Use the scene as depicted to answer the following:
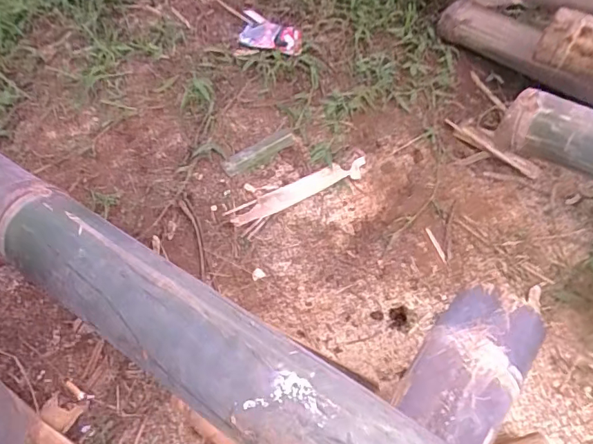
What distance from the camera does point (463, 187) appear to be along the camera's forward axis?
2.745ft

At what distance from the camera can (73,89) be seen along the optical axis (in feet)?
2.940

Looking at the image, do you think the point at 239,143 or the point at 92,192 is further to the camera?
the point at 239,143

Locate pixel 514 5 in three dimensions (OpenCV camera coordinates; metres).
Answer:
(0.501, -0.498, 1.136)

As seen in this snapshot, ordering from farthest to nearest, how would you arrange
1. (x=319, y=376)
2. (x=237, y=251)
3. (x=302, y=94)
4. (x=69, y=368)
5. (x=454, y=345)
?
(x=302, y=94) > (x=237, y=251) > (x=69, y=368) > (x=454, y=345) > (x=319, y=376)

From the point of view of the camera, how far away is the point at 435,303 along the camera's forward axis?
2.306ft

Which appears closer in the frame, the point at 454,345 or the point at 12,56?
the point at 454,345

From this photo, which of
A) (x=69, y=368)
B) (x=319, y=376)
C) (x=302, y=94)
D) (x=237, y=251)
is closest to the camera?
(x=319, y=376)

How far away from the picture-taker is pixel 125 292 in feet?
1.238

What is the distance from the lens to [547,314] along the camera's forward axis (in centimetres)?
70.2

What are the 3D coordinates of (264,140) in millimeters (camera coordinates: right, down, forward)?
(-58, -144, 848)

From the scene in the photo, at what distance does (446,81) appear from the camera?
0.989 m

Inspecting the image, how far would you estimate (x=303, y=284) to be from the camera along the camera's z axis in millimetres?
706

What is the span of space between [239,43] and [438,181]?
1.890 ft

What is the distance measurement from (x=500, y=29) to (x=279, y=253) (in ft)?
2.126

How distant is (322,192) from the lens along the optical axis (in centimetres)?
80.2

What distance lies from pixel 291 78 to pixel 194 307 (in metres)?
0.704

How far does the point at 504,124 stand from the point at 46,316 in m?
0.719

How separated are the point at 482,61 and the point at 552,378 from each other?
25.18 inches

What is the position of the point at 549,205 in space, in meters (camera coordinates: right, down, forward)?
(0.415, -0.027, 0.814)

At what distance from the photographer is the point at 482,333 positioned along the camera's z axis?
0.489 m

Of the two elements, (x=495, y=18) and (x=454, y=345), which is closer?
(x=454, y=345)

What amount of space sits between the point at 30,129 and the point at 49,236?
0.519 metres
